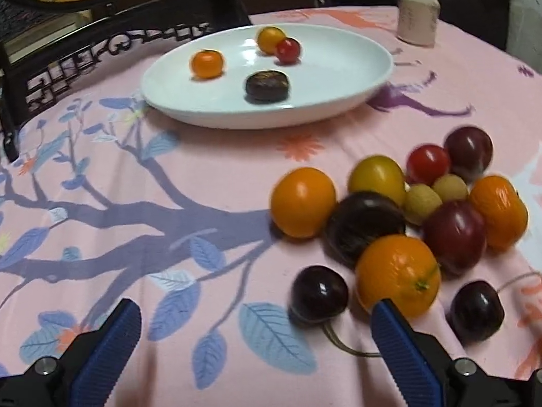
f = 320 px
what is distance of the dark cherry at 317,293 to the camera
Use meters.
0.129 m
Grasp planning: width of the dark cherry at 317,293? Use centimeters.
2.6 cm
